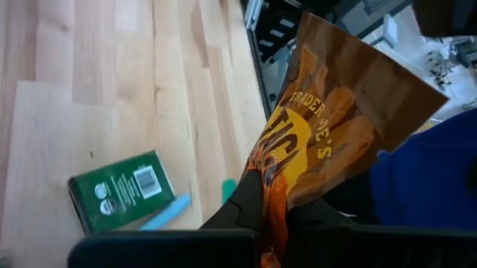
Prompt: Can I get the width of the green box?
Response: 2.2 inches

Prompt: If you measured from the camera, would the pale blue spoon or the orange snack bag be closer?
Response: the orange snack bag

Prompt: Can you estimate how far the pale blue spoon at (165, 212) is from the orange snack bag at (336, 127)?
Response: 9.1 inches

